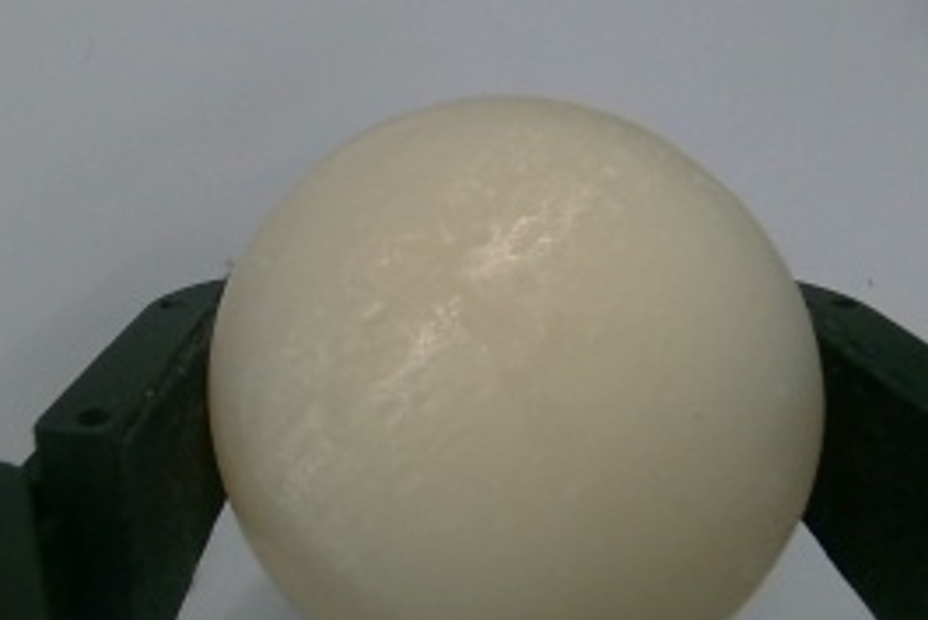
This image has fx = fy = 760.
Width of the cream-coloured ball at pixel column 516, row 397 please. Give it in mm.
60 millimetres
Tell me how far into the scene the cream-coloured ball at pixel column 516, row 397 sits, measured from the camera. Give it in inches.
2.7 inches
